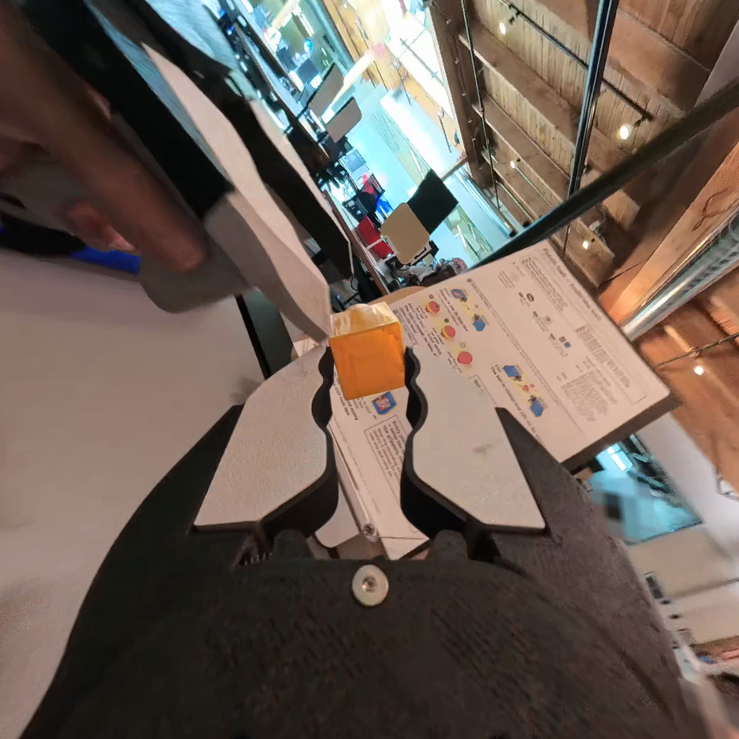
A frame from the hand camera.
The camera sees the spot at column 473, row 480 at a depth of seven centimetres.
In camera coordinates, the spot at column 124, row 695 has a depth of four centimetres.
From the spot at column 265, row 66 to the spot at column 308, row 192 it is three hundred ninety-four centimetres.
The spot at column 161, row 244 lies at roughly ten centimetres from the camera.
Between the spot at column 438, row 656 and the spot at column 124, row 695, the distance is four centimetres.
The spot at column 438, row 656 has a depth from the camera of four centimetres.
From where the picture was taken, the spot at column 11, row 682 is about seventeen centimetres away.
